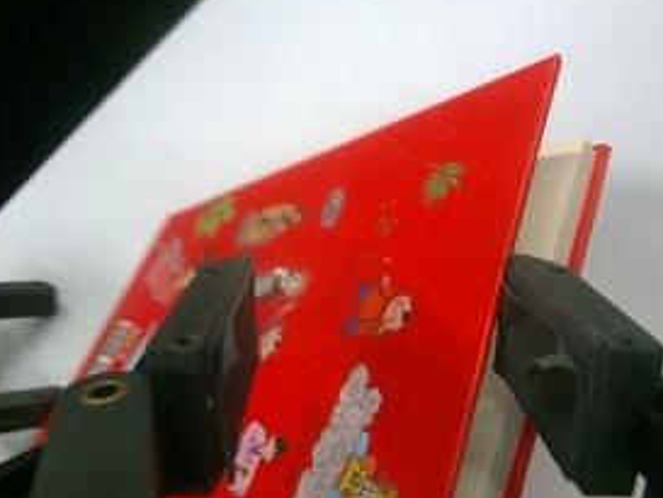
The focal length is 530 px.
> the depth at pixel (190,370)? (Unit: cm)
Approx. 6.9 centimeters
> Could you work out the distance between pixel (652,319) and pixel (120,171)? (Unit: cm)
Approx. 34.6 centimeters
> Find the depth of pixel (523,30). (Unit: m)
Approx. 0.303 meters
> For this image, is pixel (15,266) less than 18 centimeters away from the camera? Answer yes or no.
No
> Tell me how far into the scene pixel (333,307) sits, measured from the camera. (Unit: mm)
Approx. 148 millimeters
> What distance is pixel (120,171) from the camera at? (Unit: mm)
Approx. 389 millimeters
